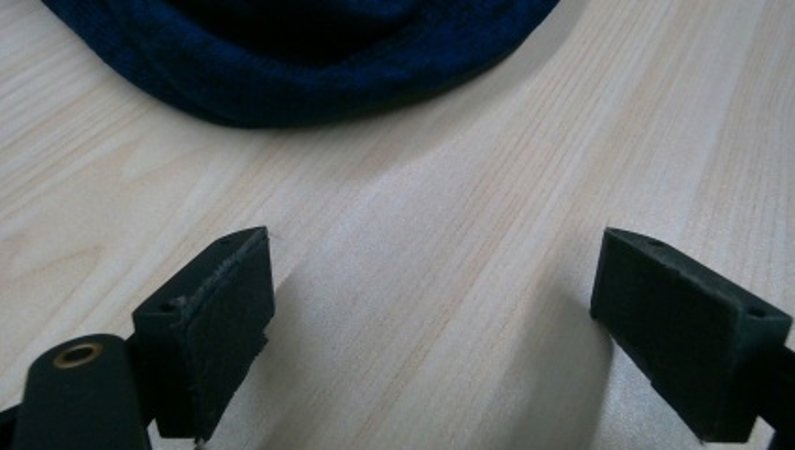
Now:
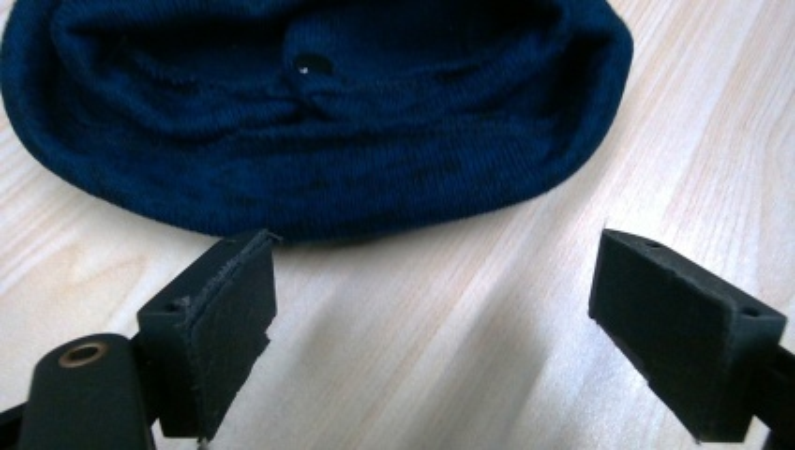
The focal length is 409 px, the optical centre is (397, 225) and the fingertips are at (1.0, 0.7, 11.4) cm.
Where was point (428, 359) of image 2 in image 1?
[436, 359]
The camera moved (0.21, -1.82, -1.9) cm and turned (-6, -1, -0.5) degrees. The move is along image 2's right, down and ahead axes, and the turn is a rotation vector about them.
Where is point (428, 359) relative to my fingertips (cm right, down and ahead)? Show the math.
Match in image 1: (436, 359)
Lens distortion: small
Corrected for the turn = (436, 359) rotated by (6, 1, 0.5) degrees = (441, 314)
Disparity in y = 314 − 359 = -45 px
Pixels from centre = 314 − 225 = 89 px
Depth = (focal length × move down − pixels from centre × move ahead) ÷ disparity = (409 × (-1.82) − 89 × (-1.9)) ÷ (-45) = (-744.38 − (-169.1)) ÷ (-45) = -575.28 ÷ (-45) = 12.8 cm
Right of the camera = (x − centre x) × depth ÷ focal length = (428 − 397) × 12.8 ÷ 409 = 1.0 cm
Down from the camera = (y − centre y) × depth ÷ focal length = (359 − 225) × 12.8 ÷ 409 = 4.2 cm
From the fingertips = (right, down, depth) − fingertips = (1.0, 4.2, 12.8) − (1.0, 0.7, 11.4) = (0.0, 3.5, 1.4) cm
Between the fingers? no
